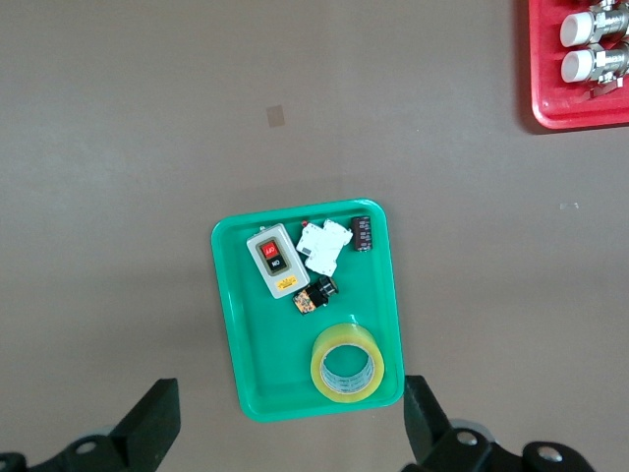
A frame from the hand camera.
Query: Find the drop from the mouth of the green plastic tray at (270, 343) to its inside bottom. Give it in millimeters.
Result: 27 millimetres.
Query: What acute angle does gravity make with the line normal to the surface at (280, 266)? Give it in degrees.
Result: 6 deg.
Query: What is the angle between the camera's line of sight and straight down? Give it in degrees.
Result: 7 deg.
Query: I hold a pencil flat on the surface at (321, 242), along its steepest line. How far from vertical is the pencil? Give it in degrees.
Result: 87 deg.
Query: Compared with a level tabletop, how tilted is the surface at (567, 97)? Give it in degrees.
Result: 1 deg.
